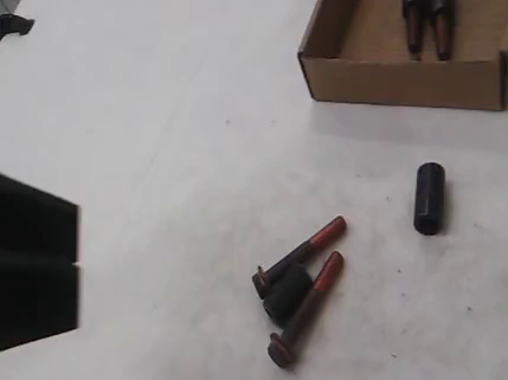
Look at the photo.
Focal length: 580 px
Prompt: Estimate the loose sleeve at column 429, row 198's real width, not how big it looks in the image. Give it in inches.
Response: around 0.6 in

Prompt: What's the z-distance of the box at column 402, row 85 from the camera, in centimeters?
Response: around 38.1 cm

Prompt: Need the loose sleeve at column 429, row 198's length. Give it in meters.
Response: around 0.043 m

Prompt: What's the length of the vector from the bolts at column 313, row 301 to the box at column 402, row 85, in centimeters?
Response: around 15.5 cm

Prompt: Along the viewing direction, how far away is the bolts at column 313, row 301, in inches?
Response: around 13.6 in

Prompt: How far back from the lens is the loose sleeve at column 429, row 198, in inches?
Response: around 13.3 in

